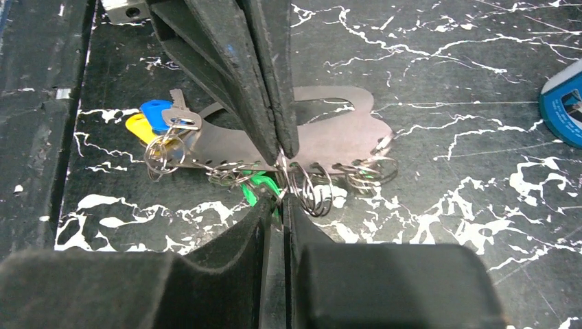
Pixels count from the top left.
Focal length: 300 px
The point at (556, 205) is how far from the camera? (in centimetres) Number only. 20.2
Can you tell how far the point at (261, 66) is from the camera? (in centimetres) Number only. 10.7
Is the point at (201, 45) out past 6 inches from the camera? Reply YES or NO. NO.
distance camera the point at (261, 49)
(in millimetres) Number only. 103
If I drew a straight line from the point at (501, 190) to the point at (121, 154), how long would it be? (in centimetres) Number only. 26.6
